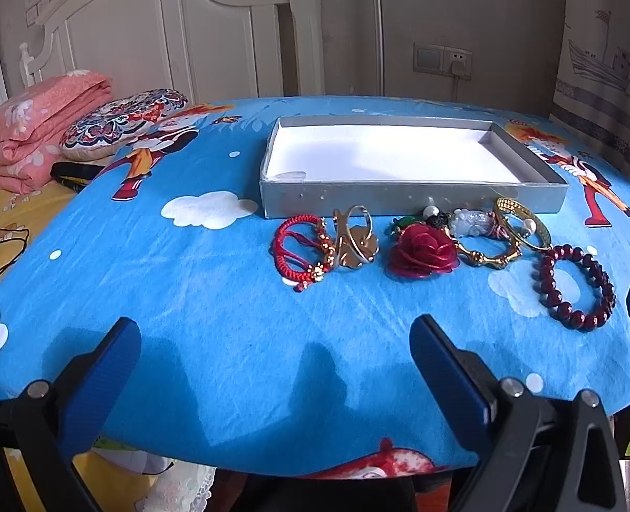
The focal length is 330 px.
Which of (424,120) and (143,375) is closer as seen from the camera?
(143,375)

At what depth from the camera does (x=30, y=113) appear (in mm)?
631

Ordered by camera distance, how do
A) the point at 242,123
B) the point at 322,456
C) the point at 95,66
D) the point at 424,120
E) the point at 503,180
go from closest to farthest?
the point at 322,456 < the point at 503,180 < the point at 424,120 < the point at 242,123 < the point at 95,66

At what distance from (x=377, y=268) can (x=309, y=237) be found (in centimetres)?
5.6

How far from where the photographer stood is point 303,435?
13.1cm

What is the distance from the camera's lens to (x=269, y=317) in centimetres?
18.3

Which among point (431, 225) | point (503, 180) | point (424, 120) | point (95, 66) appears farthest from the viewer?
point (95, 66)

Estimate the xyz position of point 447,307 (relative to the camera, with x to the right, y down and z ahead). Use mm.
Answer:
(81, 32, 185)

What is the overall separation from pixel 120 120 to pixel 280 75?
475mm

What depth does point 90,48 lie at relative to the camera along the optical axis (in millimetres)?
855

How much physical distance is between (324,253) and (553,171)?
0.259 metres

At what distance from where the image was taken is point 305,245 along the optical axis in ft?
0.758

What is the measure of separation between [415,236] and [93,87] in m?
1.245

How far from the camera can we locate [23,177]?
0.681m

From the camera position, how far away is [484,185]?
0.236m

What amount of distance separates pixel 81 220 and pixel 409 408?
1.062 ft

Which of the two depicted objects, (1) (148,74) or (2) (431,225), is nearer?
(2) (431,225)

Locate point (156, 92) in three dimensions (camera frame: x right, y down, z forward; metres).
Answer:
(-0.425, -0.444, 0.728)

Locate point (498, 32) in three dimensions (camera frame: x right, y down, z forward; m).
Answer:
(0.541, -0.593, 0.639)

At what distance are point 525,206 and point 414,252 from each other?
0.148m

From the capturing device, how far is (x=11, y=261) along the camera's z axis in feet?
1.400

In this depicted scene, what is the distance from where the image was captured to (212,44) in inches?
31.80
